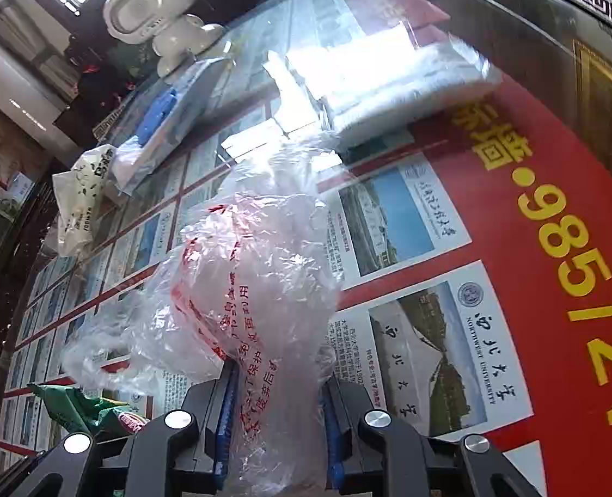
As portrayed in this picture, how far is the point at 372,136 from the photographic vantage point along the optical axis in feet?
0.69

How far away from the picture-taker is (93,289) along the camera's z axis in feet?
0.99

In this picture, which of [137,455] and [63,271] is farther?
[63,271]

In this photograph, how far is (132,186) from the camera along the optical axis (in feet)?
1.16

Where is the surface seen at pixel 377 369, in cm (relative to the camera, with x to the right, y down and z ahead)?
(3.1, 5.1, 13.4)

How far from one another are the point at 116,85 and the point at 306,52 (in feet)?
5.74

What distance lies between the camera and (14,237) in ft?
3.78

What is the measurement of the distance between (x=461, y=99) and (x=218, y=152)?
0.23 meters

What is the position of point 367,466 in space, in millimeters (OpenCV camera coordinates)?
(15, 49, 64)

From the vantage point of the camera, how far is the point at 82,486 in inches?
1.73

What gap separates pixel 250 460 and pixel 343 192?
0.509ft

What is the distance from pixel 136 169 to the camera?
0.35 meters

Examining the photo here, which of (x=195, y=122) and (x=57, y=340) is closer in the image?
(x=57, y=340)

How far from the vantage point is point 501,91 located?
183mm

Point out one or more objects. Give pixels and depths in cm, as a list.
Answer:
- plastic bag (252, 278): 8.7 cm

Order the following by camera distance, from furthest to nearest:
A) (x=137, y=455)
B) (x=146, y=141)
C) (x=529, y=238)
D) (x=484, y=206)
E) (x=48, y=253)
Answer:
(x=48, y=253), (x=146, y=141), (x=484, y=206), (x=529, y=238), (x=137, y=455)

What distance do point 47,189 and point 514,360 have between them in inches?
74.81

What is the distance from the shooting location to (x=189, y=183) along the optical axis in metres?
0.31
